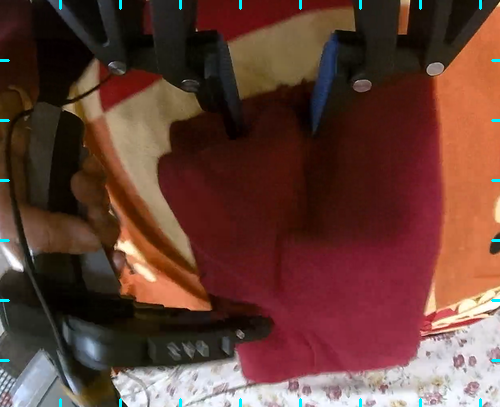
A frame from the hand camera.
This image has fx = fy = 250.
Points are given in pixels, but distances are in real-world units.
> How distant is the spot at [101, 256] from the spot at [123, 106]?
Just about 14.7 centimetres.
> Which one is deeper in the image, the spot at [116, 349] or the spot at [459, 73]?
The spot at [459, 73] is farther.
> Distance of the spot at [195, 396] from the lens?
Around 39.3 centimetres.
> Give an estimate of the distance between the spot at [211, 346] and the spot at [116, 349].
Straight line: 4.7 centimetres.
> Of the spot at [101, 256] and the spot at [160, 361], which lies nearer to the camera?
Pretty sure it's the spot at [160, 361].
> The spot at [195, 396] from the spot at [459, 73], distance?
Looks like 62.8 centimetres.
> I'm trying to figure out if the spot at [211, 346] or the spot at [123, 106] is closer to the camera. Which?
The spot at [211, 346] is the nearer one.
